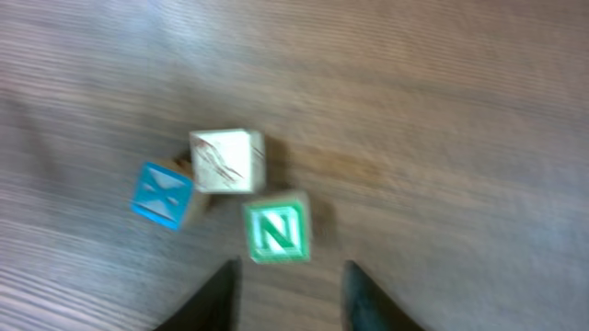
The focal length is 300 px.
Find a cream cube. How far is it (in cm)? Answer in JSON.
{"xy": [227, 150], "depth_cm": 14.7}
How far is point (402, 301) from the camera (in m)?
0.17
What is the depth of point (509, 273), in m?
0.16
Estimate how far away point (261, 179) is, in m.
0.17
